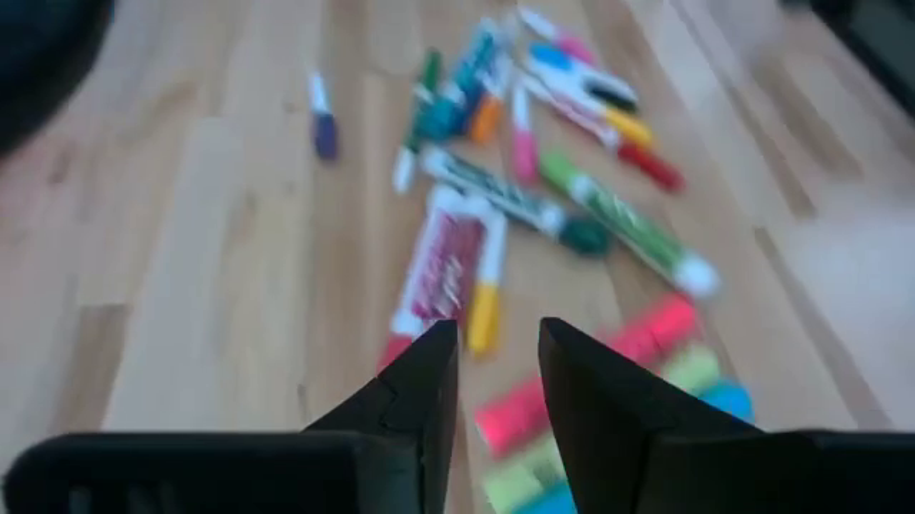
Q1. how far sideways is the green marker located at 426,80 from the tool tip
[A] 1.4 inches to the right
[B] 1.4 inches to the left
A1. B

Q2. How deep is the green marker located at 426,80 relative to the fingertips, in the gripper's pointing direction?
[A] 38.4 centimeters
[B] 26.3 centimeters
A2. B

